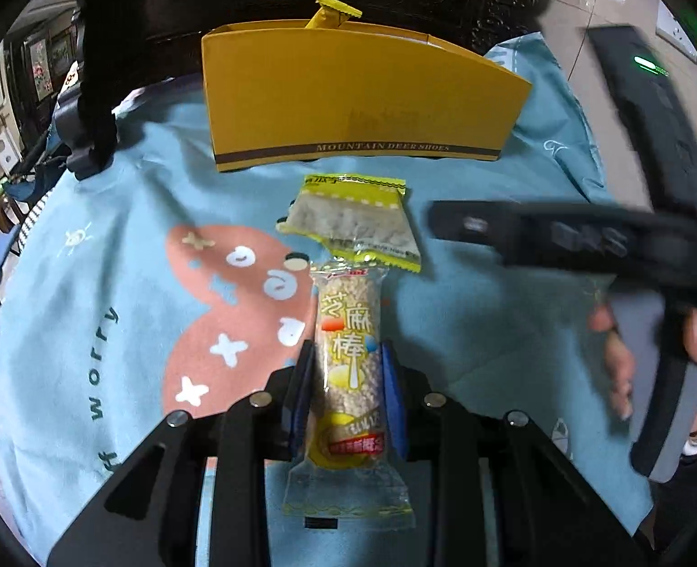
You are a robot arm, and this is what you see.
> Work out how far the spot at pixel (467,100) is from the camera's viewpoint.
Around 21.0 cm.
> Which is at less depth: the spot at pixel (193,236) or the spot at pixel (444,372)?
the spot at pixel (444,372)
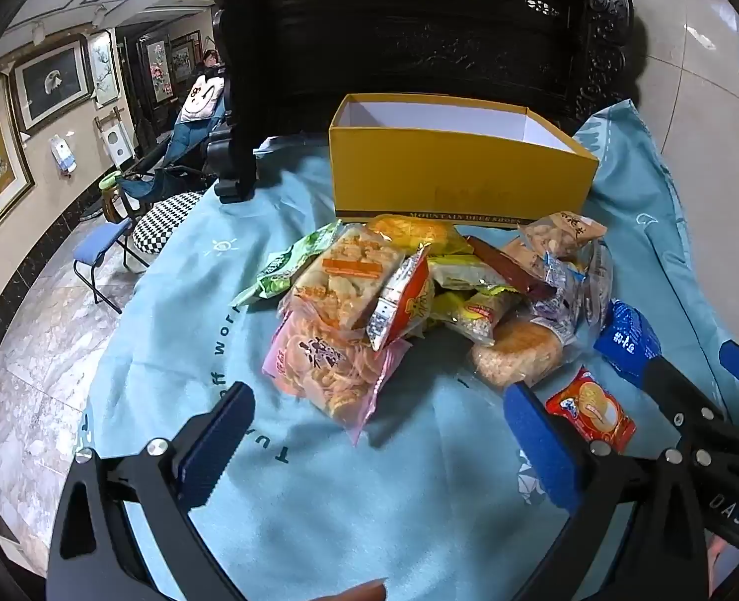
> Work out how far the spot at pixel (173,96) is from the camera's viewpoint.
Around 357.8 cm.
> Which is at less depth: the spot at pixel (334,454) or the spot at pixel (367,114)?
the spot at pixel (334,454)
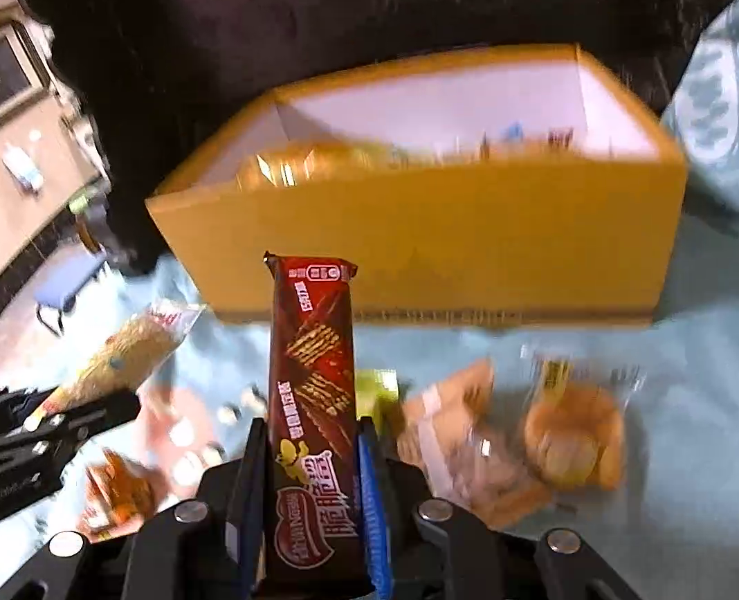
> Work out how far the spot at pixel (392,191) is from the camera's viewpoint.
Around 20.8 cm.
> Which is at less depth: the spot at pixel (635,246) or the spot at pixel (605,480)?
the spot at pixel (605,480)
